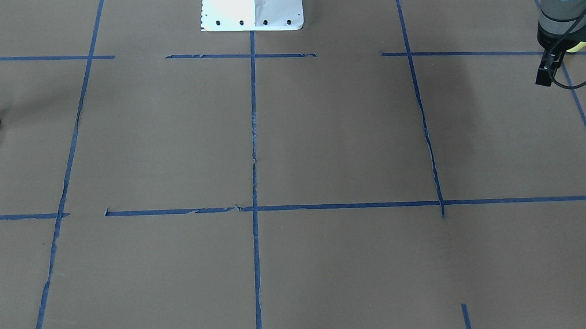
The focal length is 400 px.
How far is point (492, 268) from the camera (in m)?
0.81
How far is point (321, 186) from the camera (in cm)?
86.2
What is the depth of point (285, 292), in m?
0.77
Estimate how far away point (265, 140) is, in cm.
89.7
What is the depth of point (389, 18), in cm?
106.9
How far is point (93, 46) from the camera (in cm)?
98.3
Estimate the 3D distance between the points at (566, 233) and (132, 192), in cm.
92.2
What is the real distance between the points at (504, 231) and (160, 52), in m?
0.89
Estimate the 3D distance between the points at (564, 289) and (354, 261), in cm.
42.1
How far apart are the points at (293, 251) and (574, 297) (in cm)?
56.2
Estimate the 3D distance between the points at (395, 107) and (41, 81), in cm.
84.5
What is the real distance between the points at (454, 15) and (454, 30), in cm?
5.1
